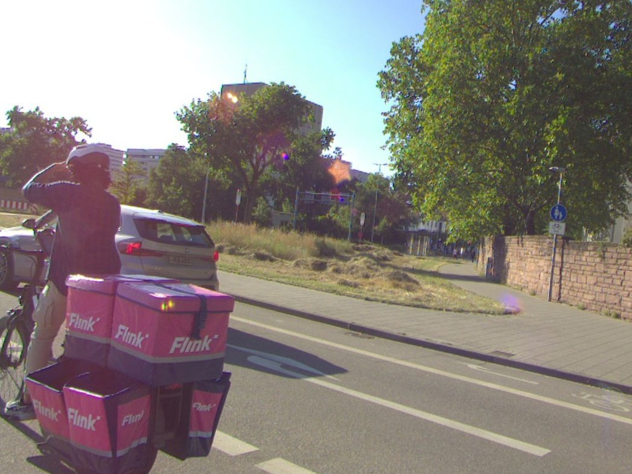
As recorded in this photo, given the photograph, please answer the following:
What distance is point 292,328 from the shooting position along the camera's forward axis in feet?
34.2

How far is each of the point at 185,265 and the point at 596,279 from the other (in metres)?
14.2

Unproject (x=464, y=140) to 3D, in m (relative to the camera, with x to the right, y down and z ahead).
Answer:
(7.09, -4.43, 27.84)

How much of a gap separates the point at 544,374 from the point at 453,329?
3064 mm

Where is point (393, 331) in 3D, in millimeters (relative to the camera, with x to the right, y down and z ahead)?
(1429, 1659, 10816)

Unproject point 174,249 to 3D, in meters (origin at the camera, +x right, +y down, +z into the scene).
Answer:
(-1.97, 0.17, 8.78)

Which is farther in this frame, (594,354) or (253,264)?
(253,264)

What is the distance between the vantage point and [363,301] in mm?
14410

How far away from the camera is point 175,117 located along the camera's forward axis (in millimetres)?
43014

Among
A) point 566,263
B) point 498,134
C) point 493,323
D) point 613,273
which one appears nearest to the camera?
point 493,323

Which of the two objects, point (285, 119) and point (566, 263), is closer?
point (566, 263)

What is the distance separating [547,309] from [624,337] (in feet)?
15.8

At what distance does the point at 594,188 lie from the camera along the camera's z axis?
34.5m

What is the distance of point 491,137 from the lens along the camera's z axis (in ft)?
91.5

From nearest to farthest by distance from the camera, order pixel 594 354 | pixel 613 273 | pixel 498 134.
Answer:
pixel 594 354 → pixel 613 273 → pixel 498 134

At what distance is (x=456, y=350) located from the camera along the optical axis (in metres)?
9.69

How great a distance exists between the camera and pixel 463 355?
9.56 metres

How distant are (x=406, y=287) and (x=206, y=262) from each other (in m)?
9.45

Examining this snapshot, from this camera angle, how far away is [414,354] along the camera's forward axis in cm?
917

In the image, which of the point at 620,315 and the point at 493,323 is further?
the point at 620,315

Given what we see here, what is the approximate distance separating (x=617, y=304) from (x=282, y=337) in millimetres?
12321

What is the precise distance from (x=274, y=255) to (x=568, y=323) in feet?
52.3

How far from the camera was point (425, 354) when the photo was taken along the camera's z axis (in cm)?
938
